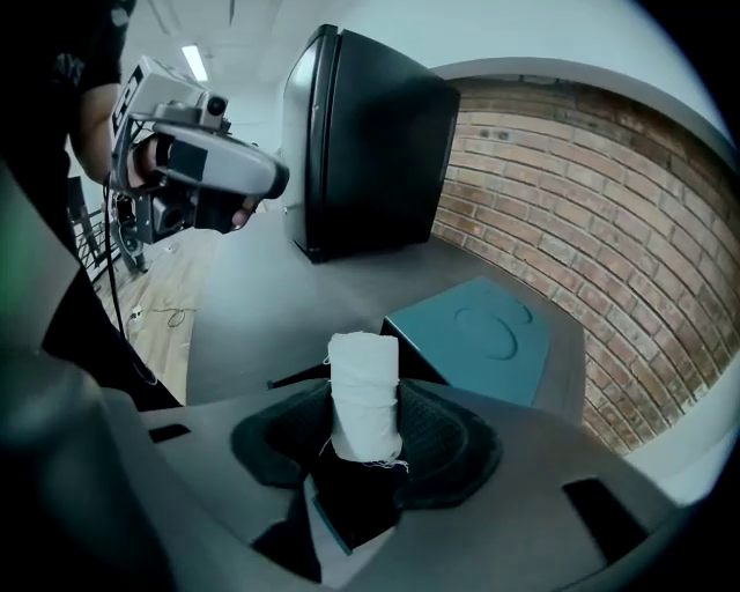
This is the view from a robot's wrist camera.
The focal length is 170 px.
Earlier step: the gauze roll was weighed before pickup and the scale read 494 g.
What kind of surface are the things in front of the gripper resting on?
A dark grey tabletop.

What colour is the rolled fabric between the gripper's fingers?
The rolled fabric is white.

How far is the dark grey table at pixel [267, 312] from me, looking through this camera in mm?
about 251 millimetres

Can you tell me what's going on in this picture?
A gripper holds a rolled piece of white fabric over a table with a teal box and a large black boxy object, while a person at the left holds another handheld device near a brick wall.

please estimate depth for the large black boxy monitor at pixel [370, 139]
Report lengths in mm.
about 280 millimetres

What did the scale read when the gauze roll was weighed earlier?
The scale read 494 g.

